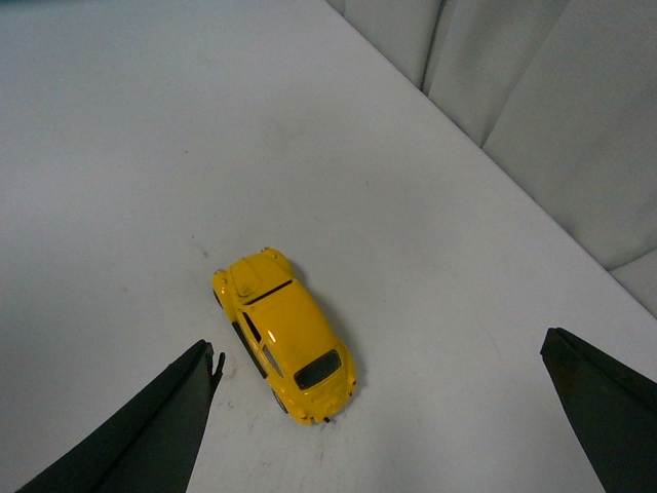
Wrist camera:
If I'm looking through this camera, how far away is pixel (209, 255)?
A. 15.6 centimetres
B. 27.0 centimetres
B
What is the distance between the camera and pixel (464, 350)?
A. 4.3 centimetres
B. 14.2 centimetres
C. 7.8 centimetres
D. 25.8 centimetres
D
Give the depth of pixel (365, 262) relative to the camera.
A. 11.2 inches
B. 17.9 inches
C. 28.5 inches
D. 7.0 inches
A
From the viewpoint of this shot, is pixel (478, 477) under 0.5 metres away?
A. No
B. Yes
B
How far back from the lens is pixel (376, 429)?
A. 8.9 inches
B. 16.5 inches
A
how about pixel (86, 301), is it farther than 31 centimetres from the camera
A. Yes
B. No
B
